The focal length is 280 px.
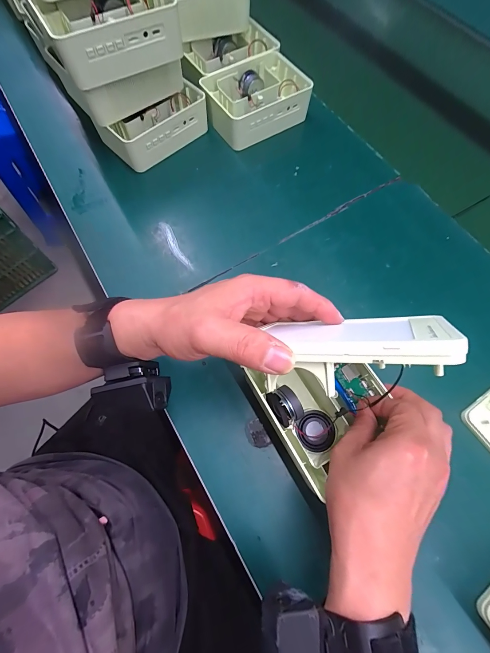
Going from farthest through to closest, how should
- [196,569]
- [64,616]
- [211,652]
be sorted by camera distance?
[196,569] → [211,652] → [64,616]

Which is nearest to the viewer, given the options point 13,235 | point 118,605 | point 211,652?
point 118,605

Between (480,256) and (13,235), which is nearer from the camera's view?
(480,256)

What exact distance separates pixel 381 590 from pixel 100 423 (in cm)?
41.8

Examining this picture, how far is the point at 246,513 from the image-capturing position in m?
0.270

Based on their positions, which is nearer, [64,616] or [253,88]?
[64,616]

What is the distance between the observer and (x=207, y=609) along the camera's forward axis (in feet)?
1.175

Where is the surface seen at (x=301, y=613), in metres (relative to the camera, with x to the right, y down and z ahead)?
(0.032, 0.163, 0.161)

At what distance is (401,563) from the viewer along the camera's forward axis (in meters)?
0.182

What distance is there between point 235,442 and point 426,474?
0.168m

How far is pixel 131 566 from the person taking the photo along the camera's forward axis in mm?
280

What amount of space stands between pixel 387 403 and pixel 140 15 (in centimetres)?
46.6

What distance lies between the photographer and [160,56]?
0.339m

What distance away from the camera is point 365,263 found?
1.194 ft

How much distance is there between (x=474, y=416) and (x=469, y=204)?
31.3 centimetres

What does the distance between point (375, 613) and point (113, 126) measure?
56.2cm

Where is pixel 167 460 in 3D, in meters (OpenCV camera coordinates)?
(-0.125, 0.214, 0.456)

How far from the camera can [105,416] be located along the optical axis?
455 mm

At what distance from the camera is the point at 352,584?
0.578 ft

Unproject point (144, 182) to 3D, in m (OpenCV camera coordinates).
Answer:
(-0.151, -0.215, 0.426)

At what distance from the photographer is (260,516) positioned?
26.9 cm

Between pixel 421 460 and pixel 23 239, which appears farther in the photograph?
pixel 23 239

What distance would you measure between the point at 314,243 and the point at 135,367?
25.8cm
